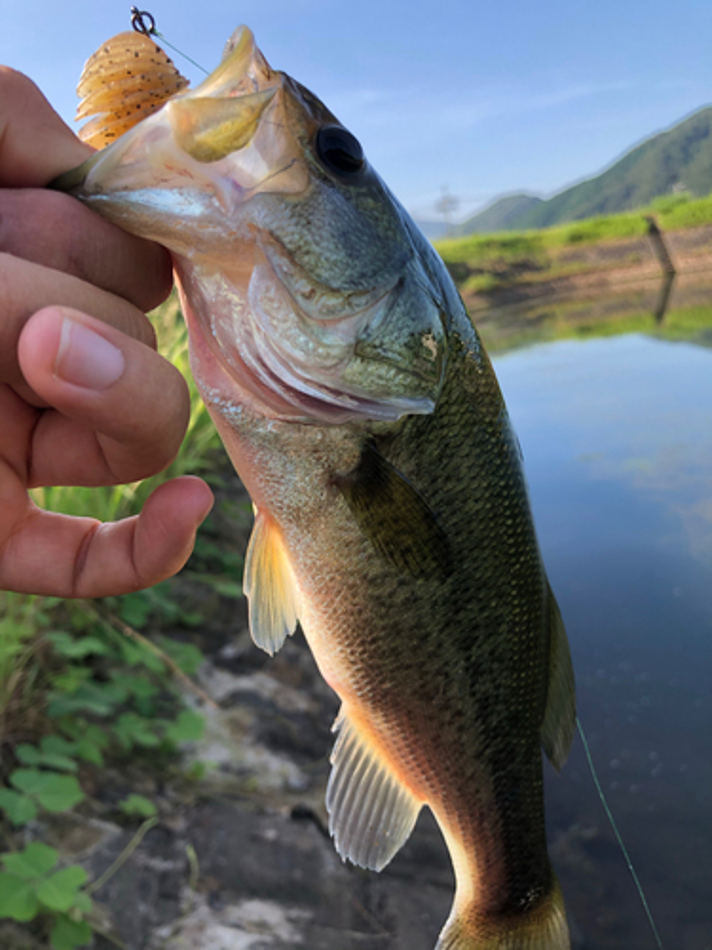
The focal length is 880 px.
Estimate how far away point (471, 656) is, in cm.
23.5
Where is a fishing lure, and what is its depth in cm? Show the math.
Location: (126, 82)
Edges: (88, 143), (154, 21)
Apparent size = √((154 − 88)² + (143 − 21)²) = 139 px
Actual size ≈ 2.6 cm
Depth = focal length × actual size / apparent size = 880 × 2.6 / 139 = 16.5 cm
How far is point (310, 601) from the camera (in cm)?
21.9
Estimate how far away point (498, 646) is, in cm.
23.7
